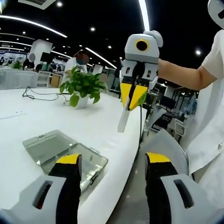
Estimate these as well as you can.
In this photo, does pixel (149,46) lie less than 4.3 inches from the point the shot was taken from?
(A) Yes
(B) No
B
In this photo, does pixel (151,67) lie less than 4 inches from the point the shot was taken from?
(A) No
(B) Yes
A
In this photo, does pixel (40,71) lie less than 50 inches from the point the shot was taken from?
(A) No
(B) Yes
A
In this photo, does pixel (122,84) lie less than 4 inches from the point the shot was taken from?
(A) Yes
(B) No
B
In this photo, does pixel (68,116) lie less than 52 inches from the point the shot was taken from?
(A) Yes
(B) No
A
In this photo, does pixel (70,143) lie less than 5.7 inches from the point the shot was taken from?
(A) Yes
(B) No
B
